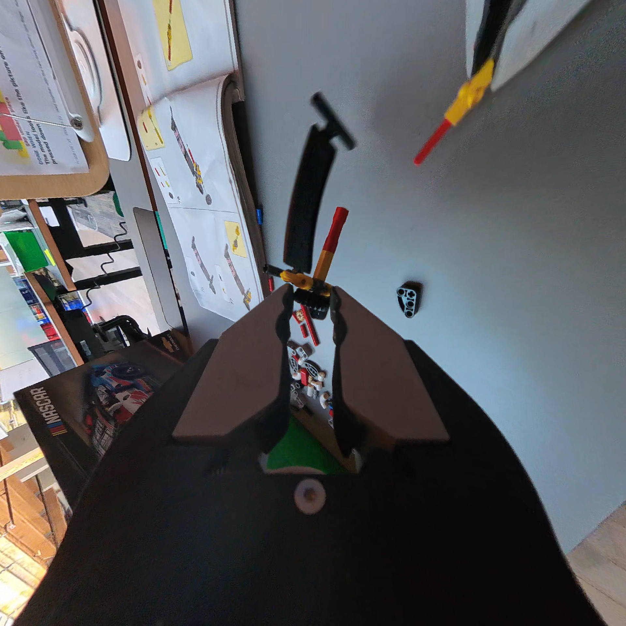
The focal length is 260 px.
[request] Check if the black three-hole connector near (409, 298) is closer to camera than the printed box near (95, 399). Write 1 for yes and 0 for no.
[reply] 1
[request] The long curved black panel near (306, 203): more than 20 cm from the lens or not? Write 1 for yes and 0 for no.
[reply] 0
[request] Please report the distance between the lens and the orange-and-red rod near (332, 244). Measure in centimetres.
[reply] The orange-and-red rod near (332, 244) sits about 14.3 cm away.
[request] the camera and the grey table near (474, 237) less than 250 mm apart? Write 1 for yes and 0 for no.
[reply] 1
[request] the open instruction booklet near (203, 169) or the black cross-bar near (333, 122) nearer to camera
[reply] The nearer one is the black cross-bar.
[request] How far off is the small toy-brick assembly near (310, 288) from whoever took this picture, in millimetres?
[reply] Depth: 139 mm.
